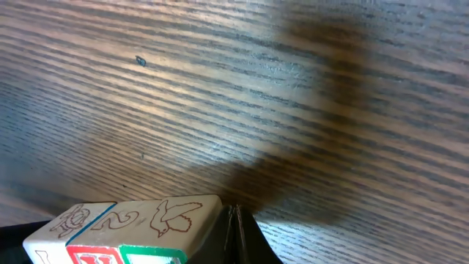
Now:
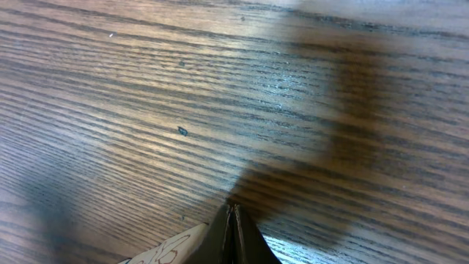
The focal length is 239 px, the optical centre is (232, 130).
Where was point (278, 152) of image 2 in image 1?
[234, 81]
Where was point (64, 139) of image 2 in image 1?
[17, 75]
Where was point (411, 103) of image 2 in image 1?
[362, 24]
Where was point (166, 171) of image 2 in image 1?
[125, 107]
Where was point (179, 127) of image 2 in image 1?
[137, 57]
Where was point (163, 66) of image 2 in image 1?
out of view
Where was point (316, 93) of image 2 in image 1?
[273, 15]
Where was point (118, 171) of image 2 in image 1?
[76, 108]
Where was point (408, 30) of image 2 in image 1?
out of view
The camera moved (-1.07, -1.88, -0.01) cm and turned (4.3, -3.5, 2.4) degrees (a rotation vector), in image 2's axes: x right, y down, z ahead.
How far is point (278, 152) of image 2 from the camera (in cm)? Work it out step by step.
Same point in image 1: (234, 81)
Lens distortion: small
With the camera's turn undone = (234, 81) rotated by (-4.3, 3.5, -2.4) degrees = (247, 99)
Shift in y = 99 - 152 = -53 px
Pixels from centre = 99 - 130 = -31 px
Depth = (focal length × move down - pixels from centre × move ahead) / shift = (239 × (-1.88) - (-31) × (-0.01)) / (-53) = (-449.32 - 0.31) / (-53) = -449.63 / (-53) = 8.5 cm
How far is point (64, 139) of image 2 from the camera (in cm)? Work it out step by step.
Same point in image 1: (17, 75)
Lens distortion: small
With the camera's turn undone = (17, 75) rotated by (-4.3, 3.5, -2.4) degrees = (43, 104)
Shift in y = 104 - 139 = -35 px
Pixels from centre = 104 - 130 = -26 px
Depth = (focal length × move down - pixels from centre × move ahead) / shift = (239 × (-1.88) - (-26) × (-0.01)) / (-35) = (-449.32 - 0.26) / (-35) = -449.58 / (-35) = 12.8 cm
